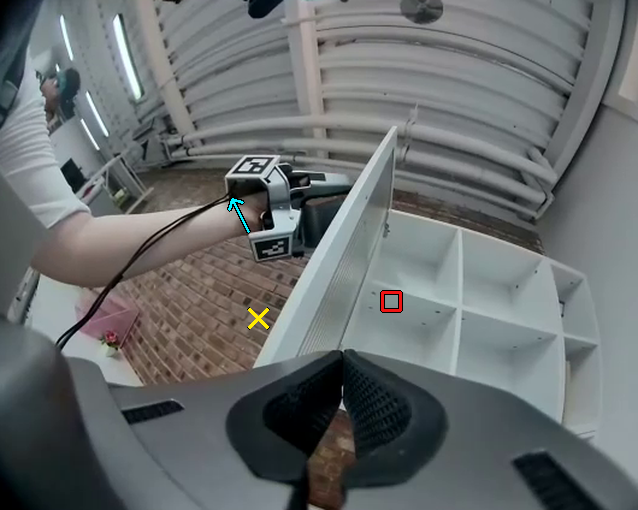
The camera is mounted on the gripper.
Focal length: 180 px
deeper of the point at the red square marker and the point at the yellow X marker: point at the yellow X marker
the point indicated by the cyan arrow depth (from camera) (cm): 27
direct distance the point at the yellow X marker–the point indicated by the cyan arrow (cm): 78
